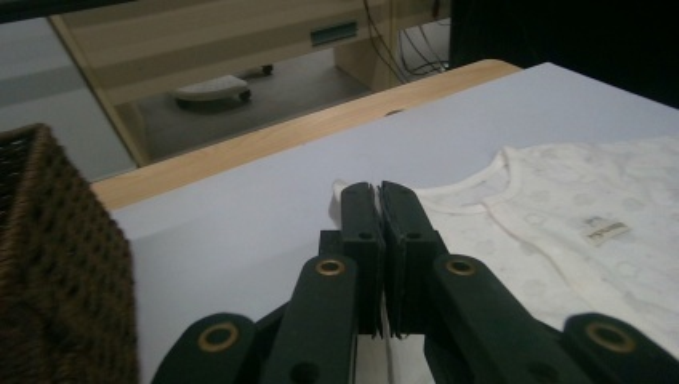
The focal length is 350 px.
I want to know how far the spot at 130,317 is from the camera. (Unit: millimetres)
The spot at 130,317 sits about 237 mm away.

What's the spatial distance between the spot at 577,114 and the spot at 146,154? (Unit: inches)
About 59.7 in, straight-line.

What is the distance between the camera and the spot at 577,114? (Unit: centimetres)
40.4 cm or so.

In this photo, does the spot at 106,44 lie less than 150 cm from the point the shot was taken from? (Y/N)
Y.

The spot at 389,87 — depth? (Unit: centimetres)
168.3 cm, roughly.

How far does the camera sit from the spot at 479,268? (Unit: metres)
Maybe 0.070 m.

